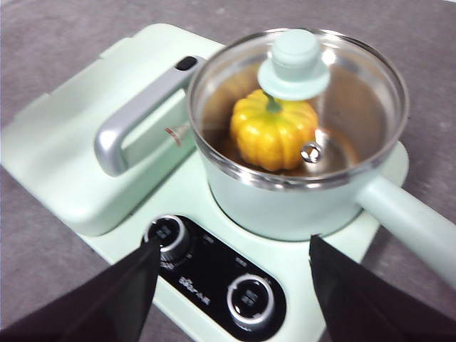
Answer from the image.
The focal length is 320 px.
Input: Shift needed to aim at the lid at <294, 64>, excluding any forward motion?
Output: right: 0.038 m; up: 0.061 m
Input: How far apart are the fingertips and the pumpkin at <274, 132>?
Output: 0.166 m
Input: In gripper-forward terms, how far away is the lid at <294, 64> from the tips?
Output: 0.109 m
